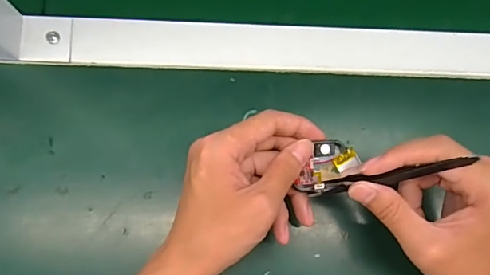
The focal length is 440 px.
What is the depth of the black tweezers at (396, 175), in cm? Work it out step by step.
Edges: (314, 187), (477, 161)
Physical span across the view ≈ 10.8 cm
Apparent span = √((477 - 314)² + (187 - 161)²) = 165 px
Distance = focal length · physical span / apparent span = 440 · 10.8 / 165 = 28.8 cm
